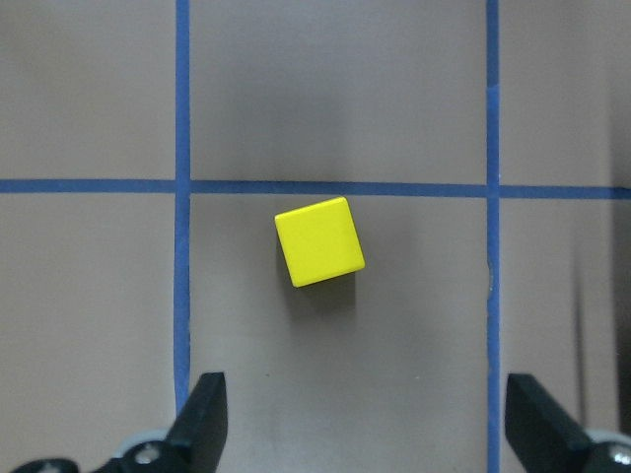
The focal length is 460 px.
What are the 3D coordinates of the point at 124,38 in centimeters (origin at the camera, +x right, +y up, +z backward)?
(-14.3, 14.4, -33.3)

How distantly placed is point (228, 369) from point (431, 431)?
0.519 feet

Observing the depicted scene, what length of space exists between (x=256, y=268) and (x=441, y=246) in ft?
0.46

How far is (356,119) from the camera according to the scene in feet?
1.13

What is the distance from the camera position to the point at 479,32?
1.150ft

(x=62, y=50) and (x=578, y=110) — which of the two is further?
(x=578, y=110)

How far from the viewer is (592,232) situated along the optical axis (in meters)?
0.35

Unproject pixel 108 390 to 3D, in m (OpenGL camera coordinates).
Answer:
(-0.150, -0.111, -0.324)

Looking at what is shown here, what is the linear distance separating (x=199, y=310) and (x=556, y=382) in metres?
0.27

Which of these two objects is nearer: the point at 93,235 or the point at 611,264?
the point at 93,235

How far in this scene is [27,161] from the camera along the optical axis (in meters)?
0.33

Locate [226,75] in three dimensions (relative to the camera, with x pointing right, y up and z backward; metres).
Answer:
(-0.069, 0.118, -0.337)

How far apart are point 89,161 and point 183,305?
0.12 metres

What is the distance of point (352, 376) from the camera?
338mm

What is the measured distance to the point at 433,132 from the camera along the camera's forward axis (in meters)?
0.35

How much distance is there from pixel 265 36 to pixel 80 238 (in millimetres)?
200

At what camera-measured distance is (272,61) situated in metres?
0.34

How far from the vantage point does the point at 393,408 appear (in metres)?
0.34

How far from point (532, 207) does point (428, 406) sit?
171 millimetres

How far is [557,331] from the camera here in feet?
1.14
